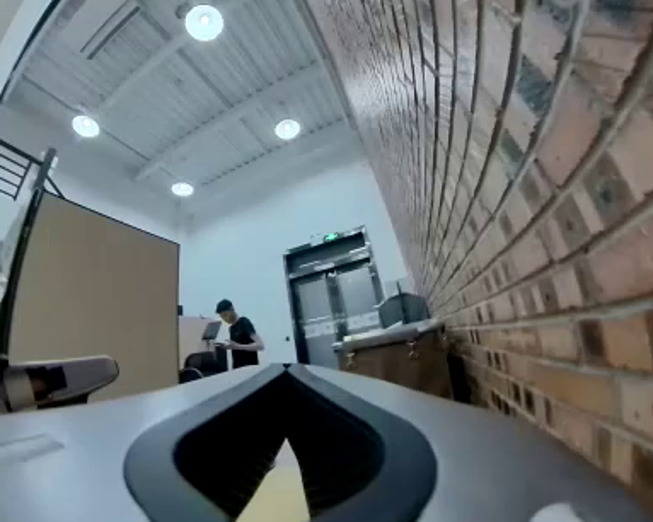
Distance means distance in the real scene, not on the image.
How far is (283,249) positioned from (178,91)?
3.592m

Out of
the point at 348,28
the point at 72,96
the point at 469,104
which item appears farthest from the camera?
the point at 72,96

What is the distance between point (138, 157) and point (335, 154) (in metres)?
4.358

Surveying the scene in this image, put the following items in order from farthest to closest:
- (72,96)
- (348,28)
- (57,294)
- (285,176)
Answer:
1. (285,176)
2. (72,96)
3. (348,28)
4. (57,294)

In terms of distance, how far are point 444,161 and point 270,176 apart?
5.508 metres

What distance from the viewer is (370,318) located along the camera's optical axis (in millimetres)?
4455

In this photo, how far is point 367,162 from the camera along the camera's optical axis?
506.2 centimetres

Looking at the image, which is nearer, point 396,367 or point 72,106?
point 396,367

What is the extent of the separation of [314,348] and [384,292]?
1592 mm

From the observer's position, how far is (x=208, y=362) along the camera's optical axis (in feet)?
7.156

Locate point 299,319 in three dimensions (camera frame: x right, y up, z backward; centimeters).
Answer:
(-50.2, -111.4, -479.1)

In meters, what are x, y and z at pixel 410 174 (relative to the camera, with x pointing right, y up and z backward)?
(0.384, 0.384, -1.112)

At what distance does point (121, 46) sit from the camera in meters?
2.358

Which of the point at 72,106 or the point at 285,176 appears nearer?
the point at 72,106

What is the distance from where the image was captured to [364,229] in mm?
4767

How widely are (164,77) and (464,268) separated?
4940 mm

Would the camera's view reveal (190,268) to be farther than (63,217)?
Yes

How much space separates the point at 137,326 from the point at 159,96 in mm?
4423

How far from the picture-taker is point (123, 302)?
3.505 ft

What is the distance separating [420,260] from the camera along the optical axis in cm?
179.4

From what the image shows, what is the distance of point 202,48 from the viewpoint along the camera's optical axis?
9.643 feet

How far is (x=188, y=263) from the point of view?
5.588 meters

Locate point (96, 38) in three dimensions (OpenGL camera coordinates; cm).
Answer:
(-322.8, 317.9, -201.3)
